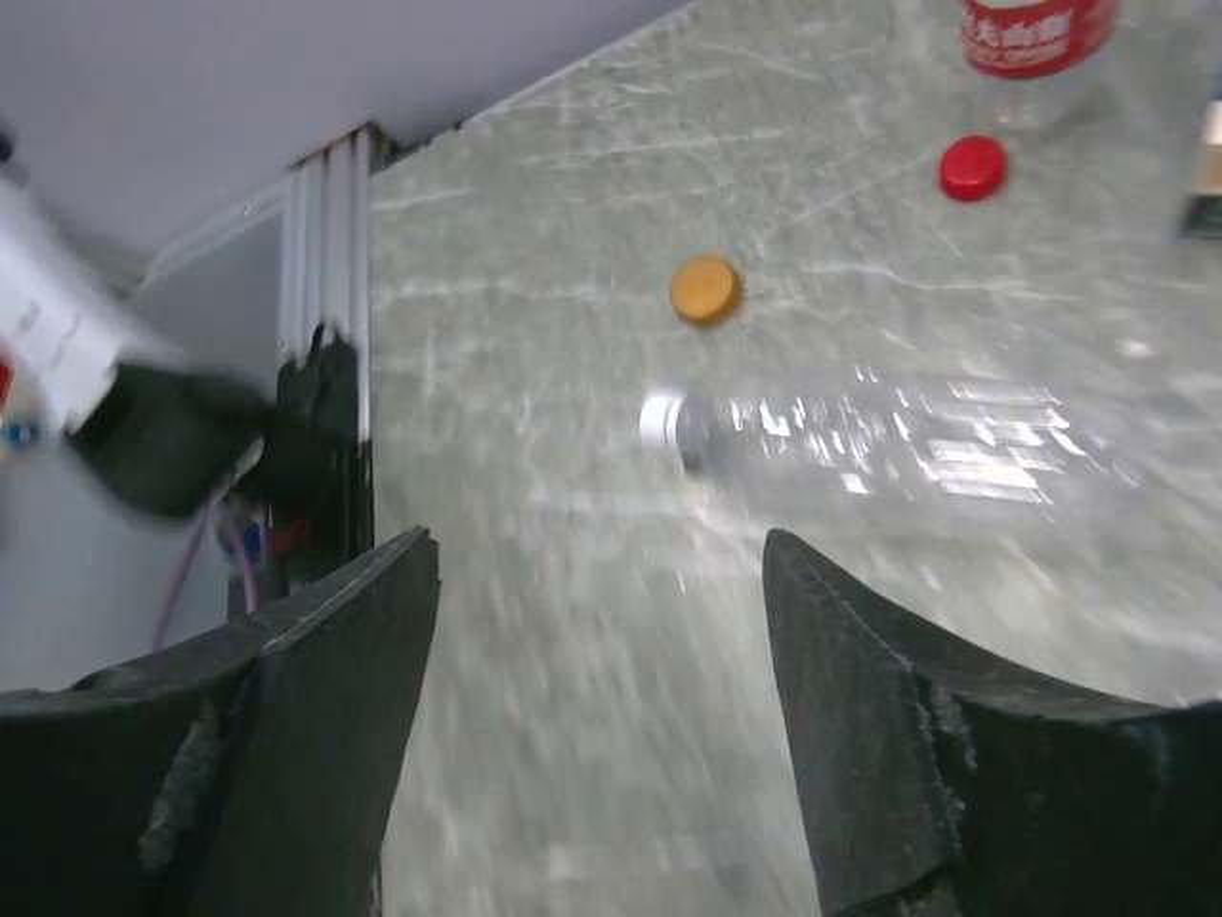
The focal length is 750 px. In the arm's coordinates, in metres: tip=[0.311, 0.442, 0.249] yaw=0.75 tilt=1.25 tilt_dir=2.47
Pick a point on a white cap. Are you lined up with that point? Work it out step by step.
White cap: pixel (659, 411)
Going straight down, the gripper lands at: (827, 648)
Error right in the image ≈ -0.063 m
Error up in the image ≈ 0.112 m
Image right, in the arm's axes = (cos(yaw), sin(yaw)) = (cos(0.75), sin(0.75)) = (0.732, 0.682)
Image up, in the arm's axes = (-sin(yaw), cos(yaw)) = (-0.682, 0.732)
Move = error right × image right + error up × image up = -0.063 × (0.732, 0.682) + 0.112 × (-0.682, 0.732) = (-0.122, 0.039) m
New position = tip + move = (0.311, 0.442) + (-0.122, 0.039) = (0.189, 0.481) m
Length of the move = √((-0.122)² + 0.039²) = 0.128 m
Lined up (within 0.02 m)? 0.128 ≥ 0.02, so no
